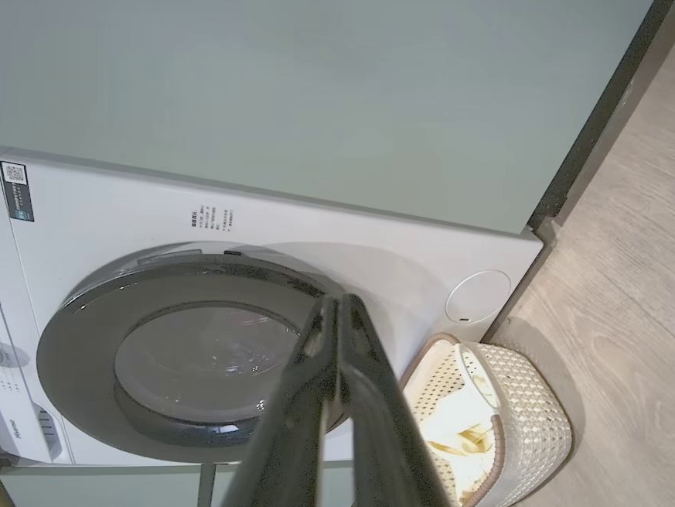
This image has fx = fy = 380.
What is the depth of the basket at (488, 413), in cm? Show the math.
Actual size ≈ 23.5 cm
Edges: (455, 337), (524, 496)
Size in pixels = √((524 - 455)² + (496 - 337)²) = 173 px
Distance from the camera = focal length · actual size / size in pixels = 380 · 23.5 / 173 = 51.6 cm
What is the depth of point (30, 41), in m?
0.312
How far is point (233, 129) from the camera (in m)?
0.389
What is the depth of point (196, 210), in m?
0.430
